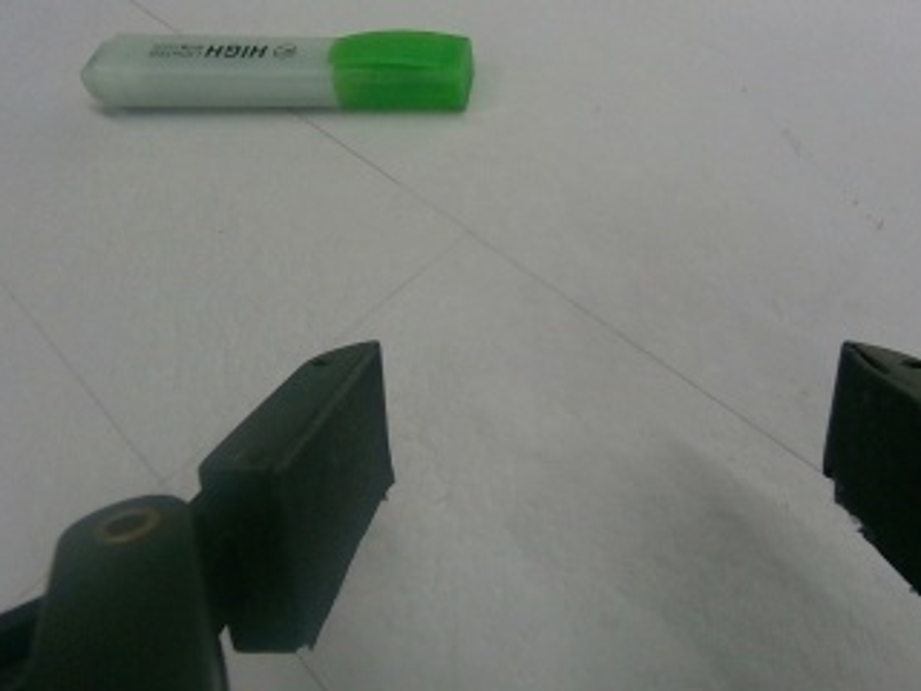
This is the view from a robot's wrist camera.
- How wide is the highlighter, for grasping purposes? Measure in metres. Answer in JSON.
- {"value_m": 0.022}
- What's the end-to-end length of the highlighter? Measure in metres. Answer in JSON.
- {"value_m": 0.120}
- Tell me the distance from the viewpoint to the highlighter. Measure in metres. Answer in JSON.
- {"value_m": 0.188}
